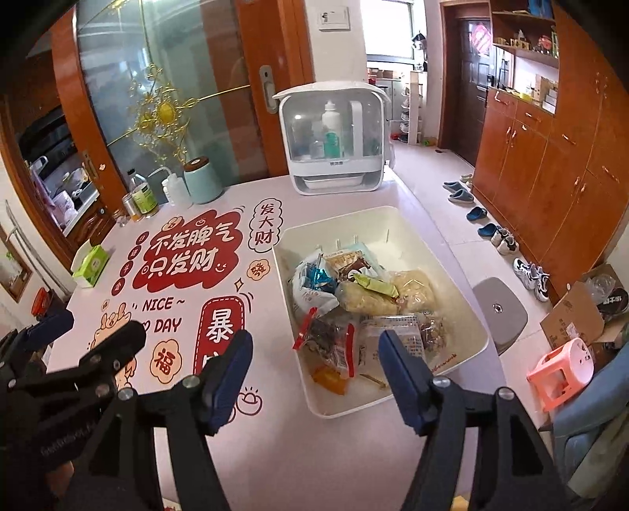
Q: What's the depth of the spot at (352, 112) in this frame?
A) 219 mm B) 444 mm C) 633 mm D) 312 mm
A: B)
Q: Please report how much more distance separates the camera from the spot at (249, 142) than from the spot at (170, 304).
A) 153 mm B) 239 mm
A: B)
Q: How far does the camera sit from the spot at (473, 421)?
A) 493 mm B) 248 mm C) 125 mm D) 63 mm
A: D)
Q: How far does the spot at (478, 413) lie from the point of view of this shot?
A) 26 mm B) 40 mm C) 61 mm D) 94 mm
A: C)
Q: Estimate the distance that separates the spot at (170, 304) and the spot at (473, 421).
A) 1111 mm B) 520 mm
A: B)
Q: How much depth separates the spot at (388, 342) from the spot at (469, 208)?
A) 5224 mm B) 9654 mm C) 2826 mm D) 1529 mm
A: D)
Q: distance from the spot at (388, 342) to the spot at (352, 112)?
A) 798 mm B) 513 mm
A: B)
